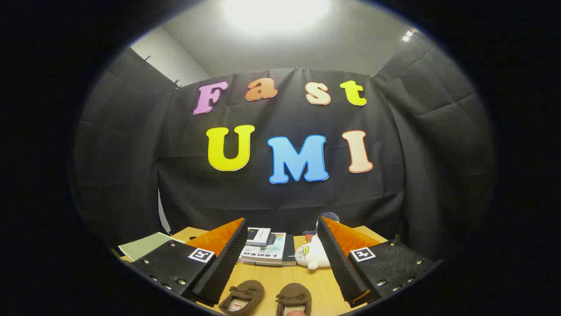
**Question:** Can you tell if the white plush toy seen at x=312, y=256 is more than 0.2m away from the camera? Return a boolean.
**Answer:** true

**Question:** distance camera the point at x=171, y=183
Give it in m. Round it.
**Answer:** 0.83m or so.

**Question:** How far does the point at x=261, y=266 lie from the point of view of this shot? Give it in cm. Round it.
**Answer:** Around 42cm.

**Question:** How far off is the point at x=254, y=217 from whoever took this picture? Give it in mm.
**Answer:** About 831mm from the camera.

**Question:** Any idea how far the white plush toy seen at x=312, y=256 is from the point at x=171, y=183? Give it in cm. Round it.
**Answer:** Straight line: 106cm.

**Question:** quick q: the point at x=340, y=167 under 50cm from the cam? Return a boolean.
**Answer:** false

